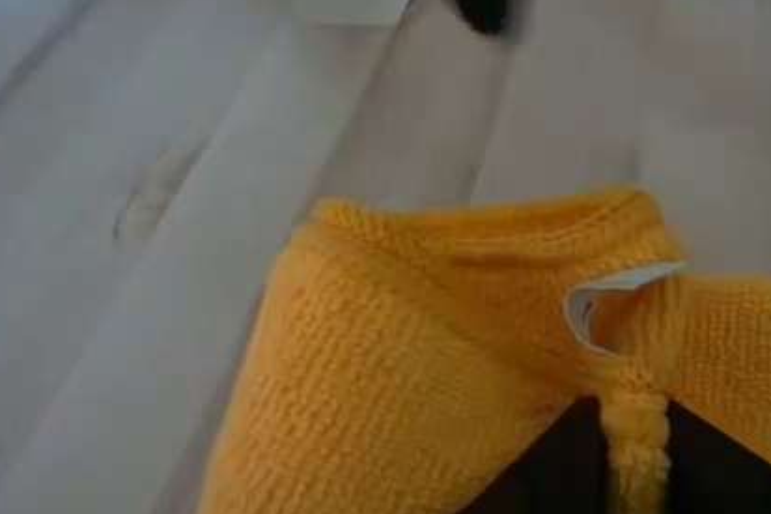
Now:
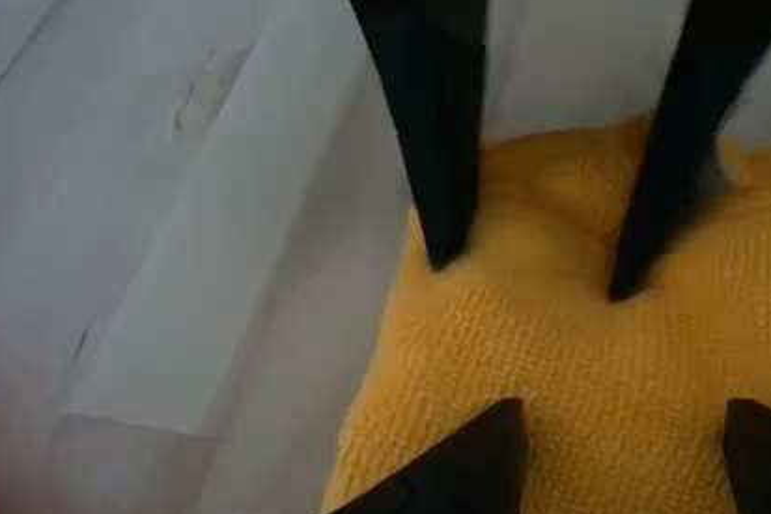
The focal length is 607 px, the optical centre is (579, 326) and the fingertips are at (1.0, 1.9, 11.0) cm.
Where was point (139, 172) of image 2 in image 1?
[69, 279]
